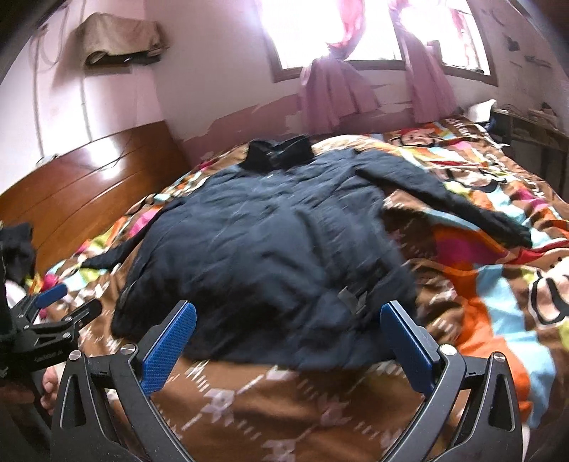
Question: depth of the surface at (355, 152)
Roughly is fine.
Answer: 59 cm

Question: depth of the surface at (248, 66)
Roughly is fine.
Answer: 115 cm

Question: depth of the surface at (253, 161)
Roughly is fine.
Answer: 72 cm

Question: depth of the surface at (376, 410)
Roughly is fine.
Answer: 14 cm

Question: depth of the surface at (372, 172)
Roughly is fine.
Answer: 41 cm

